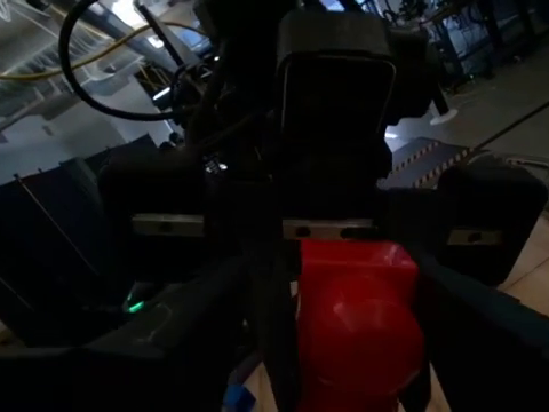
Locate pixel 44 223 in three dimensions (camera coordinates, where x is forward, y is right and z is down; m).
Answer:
(3.415, -2.055, 0.160)

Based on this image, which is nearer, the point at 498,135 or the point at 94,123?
the point at 498,135

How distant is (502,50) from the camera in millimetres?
3976

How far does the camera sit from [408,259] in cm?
9.7

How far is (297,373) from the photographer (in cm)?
9.8

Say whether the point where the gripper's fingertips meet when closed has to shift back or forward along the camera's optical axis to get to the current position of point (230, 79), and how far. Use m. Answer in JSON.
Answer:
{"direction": "forward", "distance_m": 0.103}

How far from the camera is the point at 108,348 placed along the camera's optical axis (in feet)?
0.190

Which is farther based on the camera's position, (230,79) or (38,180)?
(38,180)

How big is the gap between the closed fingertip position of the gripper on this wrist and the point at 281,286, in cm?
2.1

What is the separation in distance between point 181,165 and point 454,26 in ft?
16.185

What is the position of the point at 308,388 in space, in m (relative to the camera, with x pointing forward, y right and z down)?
(0.094, 0.009, 0.047)

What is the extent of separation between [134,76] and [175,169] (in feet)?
15.257

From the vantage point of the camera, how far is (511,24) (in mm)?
3906

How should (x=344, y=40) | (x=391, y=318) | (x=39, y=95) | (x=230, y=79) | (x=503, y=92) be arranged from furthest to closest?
(x=39, y=95)
(x=503, y=92)
(x=230, y=79)
(x=344, y=40)
(x=391, y=318)

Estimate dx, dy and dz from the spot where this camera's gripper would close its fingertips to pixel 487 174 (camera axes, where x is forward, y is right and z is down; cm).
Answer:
(4.5, 7.5, -3.2)

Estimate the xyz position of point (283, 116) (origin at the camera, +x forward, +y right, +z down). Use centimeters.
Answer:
(15.5, 0.4, -3.7)

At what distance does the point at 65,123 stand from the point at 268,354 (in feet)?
15.769

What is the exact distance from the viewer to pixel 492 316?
0.066 m

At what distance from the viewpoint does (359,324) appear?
0.083m

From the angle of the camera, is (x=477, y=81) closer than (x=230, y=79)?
No

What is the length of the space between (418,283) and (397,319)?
0.016m

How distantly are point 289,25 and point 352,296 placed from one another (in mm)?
109

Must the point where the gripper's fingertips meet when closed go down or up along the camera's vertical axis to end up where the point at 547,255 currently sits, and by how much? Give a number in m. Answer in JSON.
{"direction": "down", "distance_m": 0.048}

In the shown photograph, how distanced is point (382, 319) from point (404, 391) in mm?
29

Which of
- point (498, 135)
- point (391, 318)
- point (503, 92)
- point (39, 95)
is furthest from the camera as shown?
point (39, 95)

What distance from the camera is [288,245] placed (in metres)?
0.167

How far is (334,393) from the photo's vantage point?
0.291 ft
